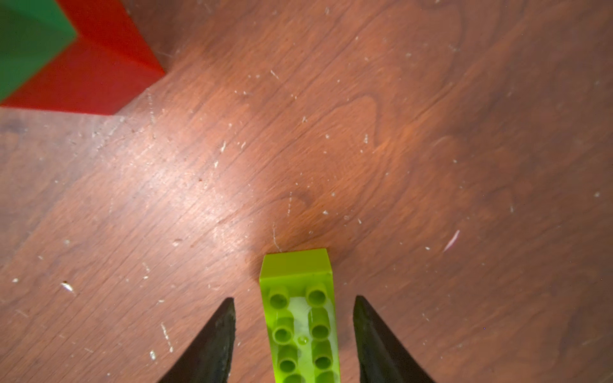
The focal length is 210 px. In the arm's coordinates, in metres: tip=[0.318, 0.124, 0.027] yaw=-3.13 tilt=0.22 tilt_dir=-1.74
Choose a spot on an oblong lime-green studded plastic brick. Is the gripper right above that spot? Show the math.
Oblong lime-green studded plastic brick: pixel (299, 332)
Spot straight below the gripper: (297, 310)
Gap right in the image ≈ 0.001 m
Gap up in the image ≈ -0.005 m
Image right, in the arm's axes = (cos(yaw), sin(yaw)) = (cos(-3.13), sin(-3.13)) = (-1.000, -0.012)
Image up, in the arm's axes = (-sin(yaw), cos(yaw)) = (0.012, -1.000)
Move = gap right · image right + gap up · image up = 0.001 · (-1.000, -0.012) + (-0.005) · (0.012, -1.000) = (-0.001, 0.005) m
Goal = tip + move = (0.318, 0.124) + (-0.001, 0.005) = (0.317, 0.129) m
Distance to move = √((-0.001)² + 0.005²) = 0.005 m
Lined up (within 0.02 m)? 0.005 < 0.02, so yes
